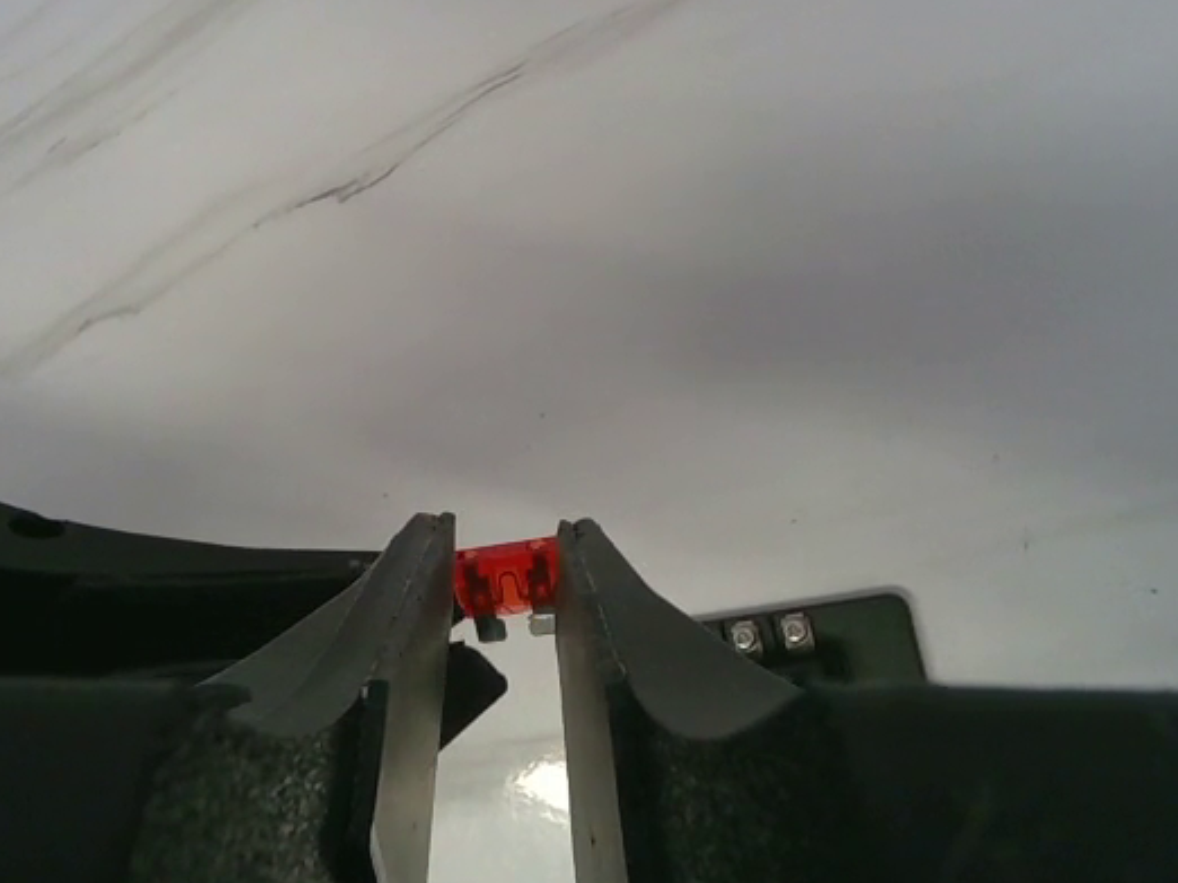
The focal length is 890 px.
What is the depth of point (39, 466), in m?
0.46
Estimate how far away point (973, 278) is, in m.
0.24
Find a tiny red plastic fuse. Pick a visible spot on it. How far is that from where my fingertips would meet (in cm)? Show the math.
Where the fingertips would meet: pixel (487, 538), depth ~ 14.9 cm
Tiny red plastic fuse: pixel (502, 581), depth ~ 15.1 cm
Forward = object depth - fingertip depth = 15.1 - 14.9 = 0.2 cm
Right of the fingertips ~ 0.2 cm
Down from the fingertips ~ 0.8 cm
Distance = sqrt(forward**2 + right**2 + down**2) = sqrt(0.2**2 + 0.2**2 + 0.8**2) = 0.8 cm
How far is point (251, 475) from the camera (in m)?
0.38
